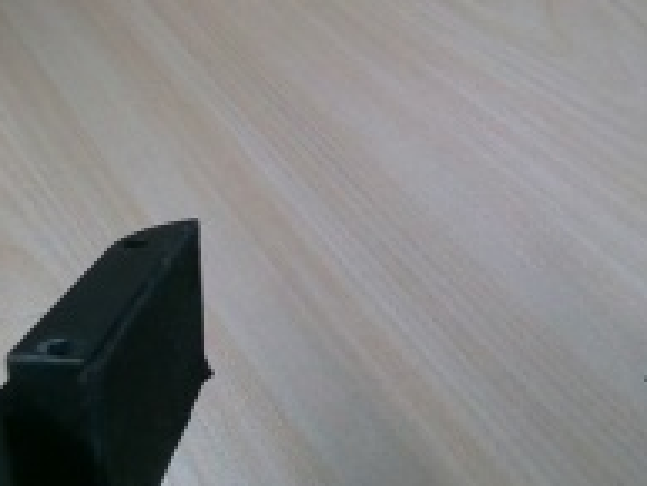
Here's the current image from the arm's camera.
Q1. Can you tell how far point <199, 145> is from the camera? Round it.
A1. About 8 in.

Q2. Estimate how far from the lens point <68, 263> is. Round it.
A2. About 8 in.

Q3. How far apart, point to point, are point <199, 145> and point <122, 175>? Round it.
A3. About 1 in.

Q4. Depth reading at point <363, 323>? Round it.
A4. About 7 in.

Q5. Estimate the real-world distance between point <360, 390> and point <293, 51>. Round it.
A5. About 4 in.

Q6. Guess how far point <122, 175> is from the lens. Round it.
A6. About 8 in.

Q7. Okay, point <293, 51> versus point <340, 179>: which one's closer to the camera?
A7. Point <340, 179>.

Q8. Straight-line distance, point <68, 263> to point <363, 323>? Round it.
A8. About 3 in.

